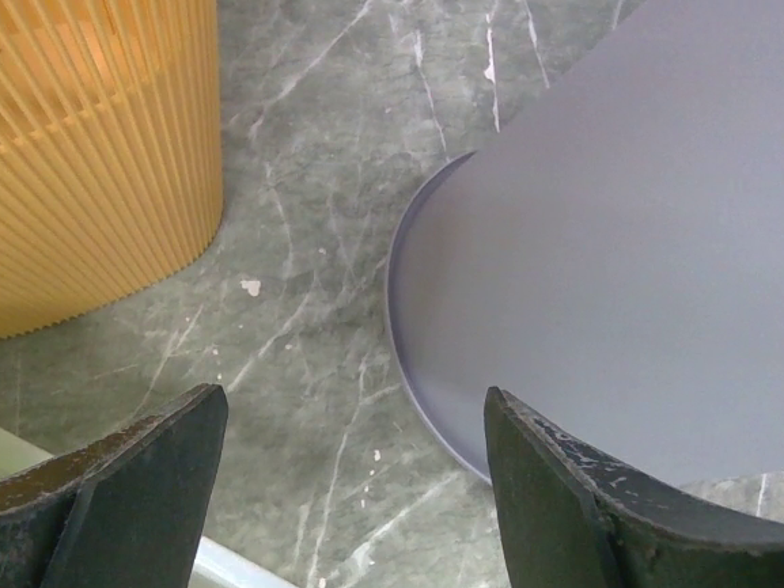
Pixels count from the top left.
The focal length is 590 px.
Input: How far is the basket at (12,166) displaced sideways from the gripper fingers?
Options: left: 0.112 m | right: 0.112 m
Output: left: 0.112 m
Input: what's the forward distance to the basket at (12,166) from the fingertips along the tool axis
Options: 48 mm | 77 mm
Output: 77 mm
